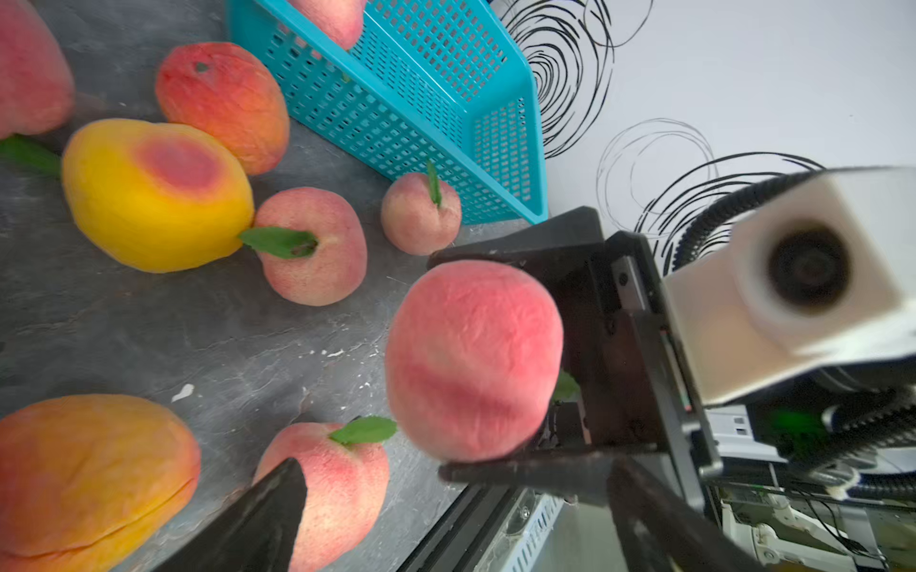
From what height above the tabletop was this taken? around 25.9 centimetres
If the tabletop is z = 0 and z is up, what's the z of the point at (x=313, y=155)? around 0.0 centimetres
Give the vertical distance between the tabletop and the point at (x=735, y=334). around 25.1 centimetres
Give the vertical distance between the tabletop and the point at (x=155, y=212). around 6.4 centimetres
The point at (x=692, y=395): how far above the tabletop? around 23.3 centimetres
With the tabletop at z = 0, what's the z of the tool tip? around 18.4 centimetres
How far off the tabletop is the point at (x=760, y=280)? around 26.1 centimetres
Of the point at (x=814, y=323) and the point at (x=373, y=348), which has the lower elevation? the point at (x=373, y=348)
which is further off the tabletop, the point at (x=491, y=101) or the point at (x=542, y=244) the point at (x=542, y=244)
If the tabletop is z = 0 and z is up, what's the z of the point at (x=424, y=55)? around 1.6 centimetres
